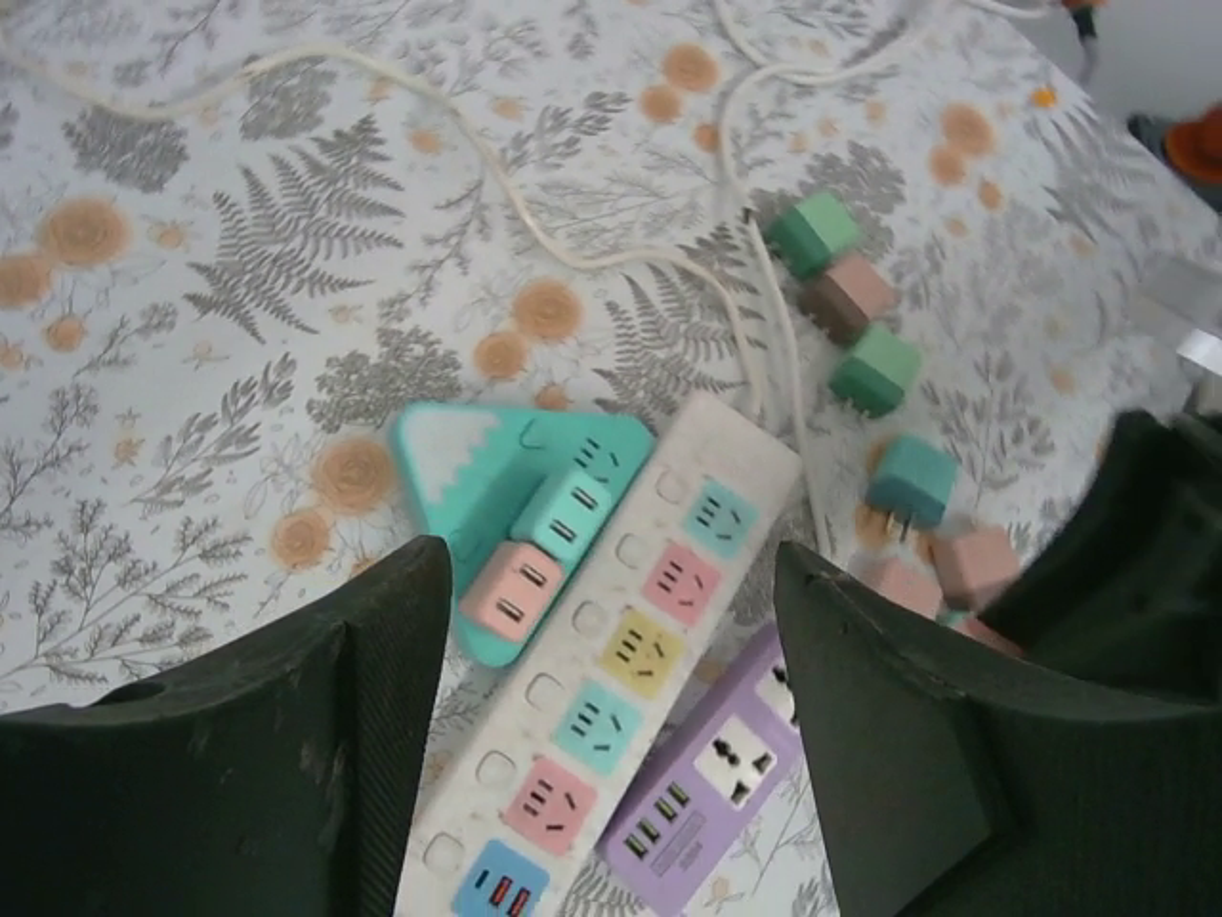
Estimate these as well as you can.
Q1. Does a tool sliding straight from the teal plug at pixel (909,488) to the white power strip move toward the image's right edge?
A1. No

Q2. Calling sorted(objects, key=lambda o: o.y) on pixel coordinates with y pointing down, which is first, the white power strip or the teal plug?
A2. The teal plug

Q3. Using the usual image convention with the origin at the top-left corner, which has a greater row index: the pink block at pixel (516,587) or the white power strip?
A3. The white power strip

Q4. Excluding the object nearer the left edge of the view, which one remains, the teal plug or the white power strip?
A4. The teal plug

